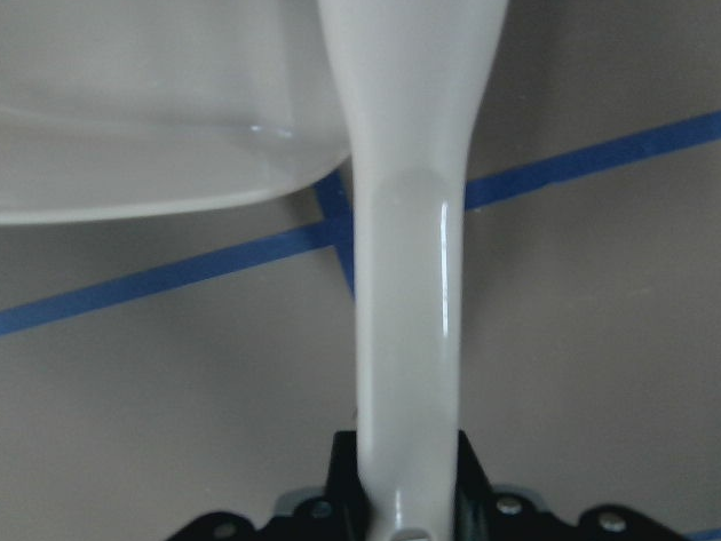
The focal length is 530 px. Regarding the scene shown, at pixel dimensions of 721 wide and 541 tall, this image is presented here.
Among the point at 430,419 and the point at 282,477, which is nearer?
the point at 430,419

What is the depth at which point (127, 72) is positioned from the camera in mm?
148

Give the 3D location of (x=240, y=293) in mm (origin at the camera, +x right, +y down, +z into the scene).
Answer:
(-44, 8, 195)

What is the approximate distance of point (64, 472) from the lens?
24.1cm

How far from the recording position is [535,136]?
169 millimetres

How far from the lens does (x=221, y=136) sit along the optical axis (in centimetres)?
15.7

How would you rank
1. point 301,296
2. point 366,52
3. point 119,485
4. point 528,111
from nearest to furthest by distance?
point 366,52 → point 528,111 → point 301,296 → point 119,485

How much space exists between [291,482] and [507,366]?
0.383ft

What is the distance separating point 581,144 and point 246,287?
0.407 ft

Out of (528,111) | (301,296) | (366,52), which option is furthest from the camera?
(301,296)

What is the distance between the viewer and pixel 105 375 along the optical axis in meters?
0.213

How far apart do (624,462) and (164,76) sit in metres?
0.258

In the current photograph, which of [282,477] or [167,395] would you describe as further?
[282,477]

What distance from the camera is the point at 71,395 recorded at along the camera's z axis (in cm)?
21.8

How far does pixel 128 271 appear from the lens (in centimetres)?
18.9

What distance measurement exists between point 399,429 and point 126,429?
0.162 m

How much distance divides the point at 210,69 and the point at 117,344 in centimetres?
11.5

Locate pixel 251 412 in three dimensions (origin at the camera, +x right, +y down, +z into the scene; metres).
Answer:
(-0.047, 0.061, 0.227)

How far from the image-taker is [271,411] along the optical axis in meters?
0.227

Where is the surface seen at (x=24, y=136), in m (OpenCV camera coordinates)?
(-0.098, -0.039, 0.154)

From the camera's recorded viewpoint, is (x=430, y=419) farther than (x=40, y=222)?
No

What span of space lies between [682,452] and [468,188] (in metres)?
0.183

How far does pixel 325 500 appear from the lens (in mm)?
115
